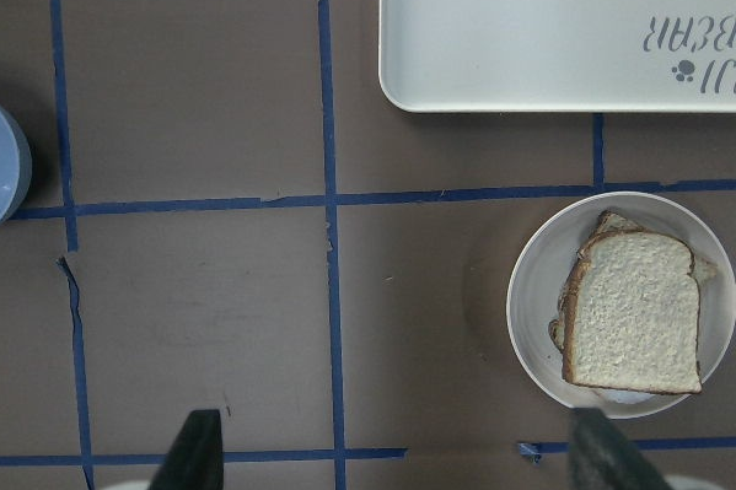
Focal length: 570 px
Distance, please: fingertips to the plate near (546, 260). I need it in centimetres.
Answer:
38.7 centimetres
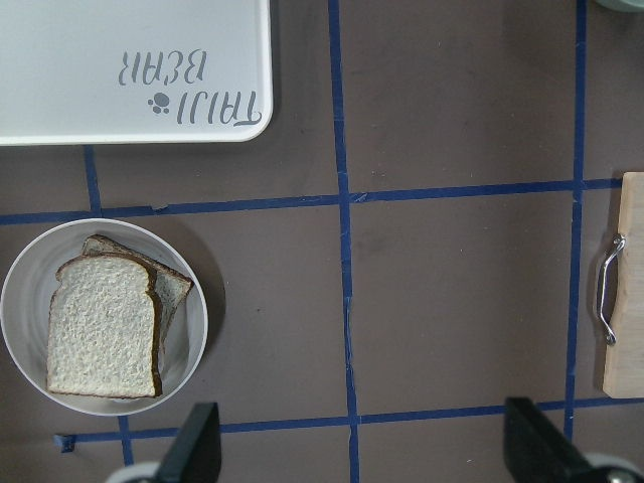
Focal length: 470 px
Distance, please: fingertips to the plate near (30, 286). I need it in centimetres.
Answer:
42.4 centimetres
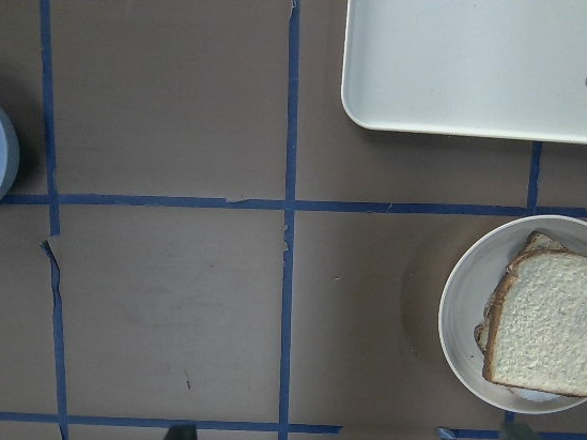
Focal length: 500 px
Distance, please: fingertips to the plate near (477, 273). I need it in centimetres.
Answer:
37.8 centimetres
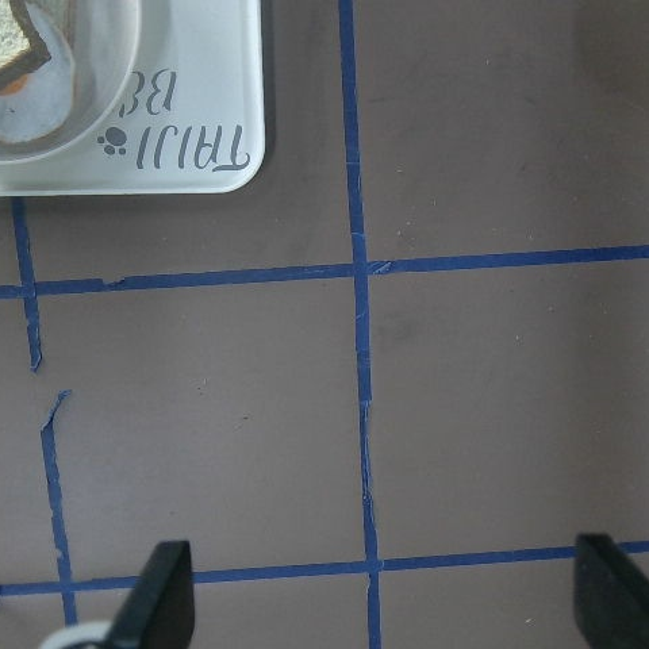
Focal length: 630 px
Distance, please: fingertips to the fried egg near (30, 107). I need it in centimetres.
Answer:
41.2 centimetres
